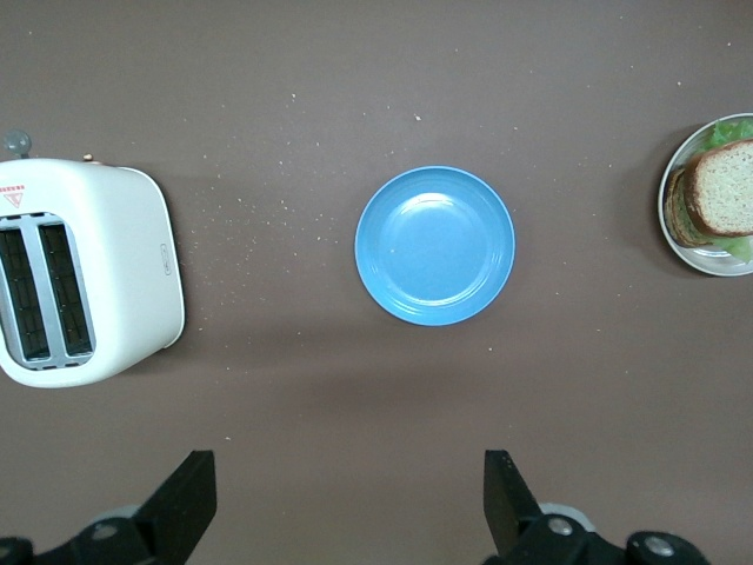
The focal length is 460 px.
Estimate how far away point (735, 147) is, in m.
0.51
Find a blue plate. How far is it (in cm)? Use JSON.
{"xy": [435, 234], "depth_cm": 57.9}
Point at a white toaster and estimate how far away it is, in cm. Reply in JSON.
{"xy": [92, 294], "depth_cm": 42.9}
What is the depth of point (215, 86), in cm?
55.6
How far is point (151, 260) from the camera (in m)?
0.51
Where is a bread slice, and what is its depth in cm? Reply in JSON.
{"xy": [720, 173], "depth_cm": 51.6}
